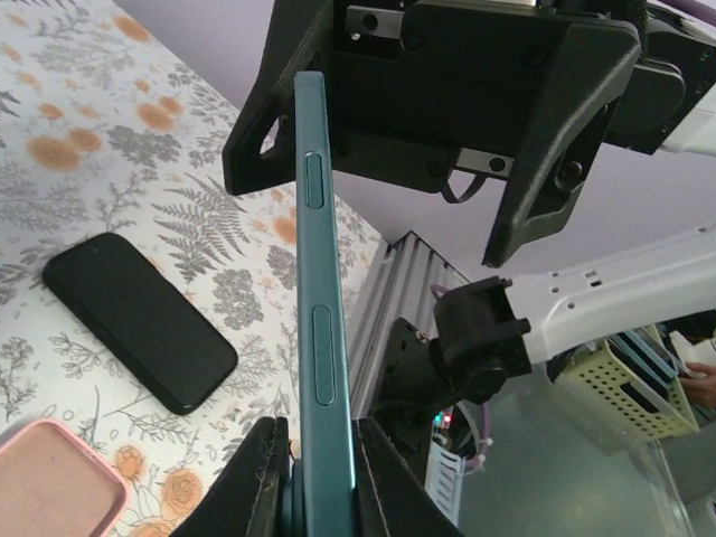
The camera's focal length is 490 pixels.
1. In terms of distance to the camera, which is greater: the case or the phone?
the phone
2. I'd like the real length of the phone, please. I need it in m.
about 0.151m
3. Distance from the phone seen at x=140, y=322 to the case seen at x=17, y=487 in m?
about 0.128m
